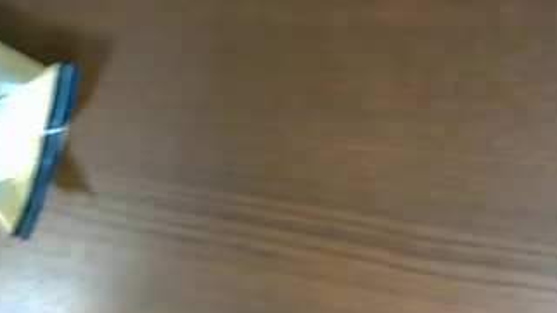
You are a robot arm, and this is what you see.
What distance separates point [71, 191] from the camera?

15.6 inches.

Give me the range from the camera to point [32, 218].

15.4 inches.

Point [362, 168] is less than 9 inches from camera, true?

No.

